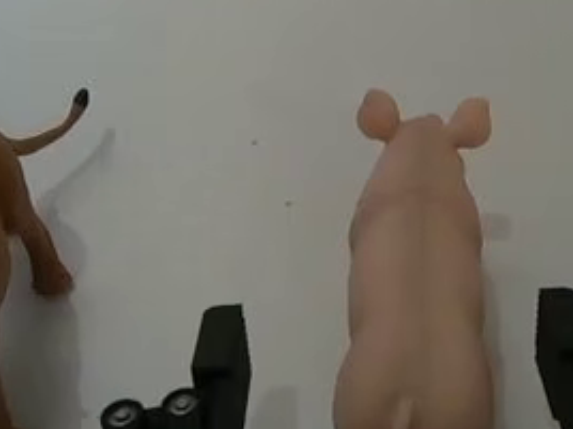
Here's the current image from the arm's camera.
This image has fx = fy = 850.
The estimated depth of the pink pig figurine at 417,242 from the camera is 17.3 centimetres.
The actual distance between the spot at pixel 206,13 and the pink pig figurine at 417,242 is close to 14.3 centimetres.
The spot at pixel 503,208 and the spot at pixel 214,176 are 8.1 centimetres apart.
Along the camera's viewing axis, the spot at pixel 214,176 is 24.2 centimetres out.
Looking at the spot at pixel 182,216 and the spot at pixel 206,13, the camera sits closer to the spot at pixel 182,216.
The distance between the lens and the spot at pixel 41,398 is 20.7 centimetres.
